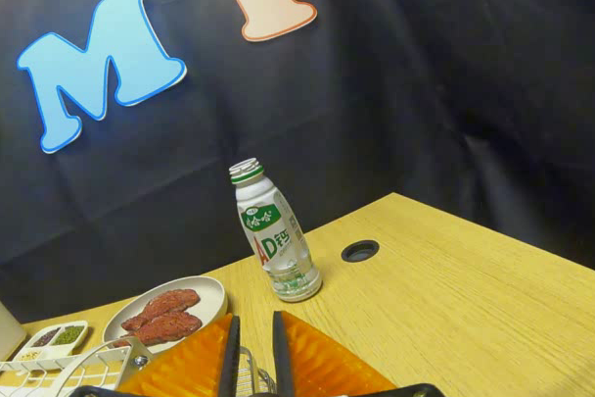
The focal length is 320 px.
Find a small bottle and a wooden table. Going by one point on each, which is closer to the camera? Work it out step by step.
Small bottle: pixel (276, 231), depth: about 33.5 cm
Wooden table: pixel (503, 316), depth: about 19.4 cm
Compare the depths: 19.4 < 33.5
Answer: wooden table
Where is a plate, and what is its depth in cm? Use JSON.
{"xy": [208, 294], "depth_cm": 45.5}
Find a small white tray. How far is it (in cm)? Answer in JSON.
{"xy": [57, 338], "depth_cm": 43.7}
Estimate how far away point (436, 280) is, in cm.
28.9
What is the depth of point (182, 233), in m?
0.605
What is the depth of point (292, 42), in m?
0.562
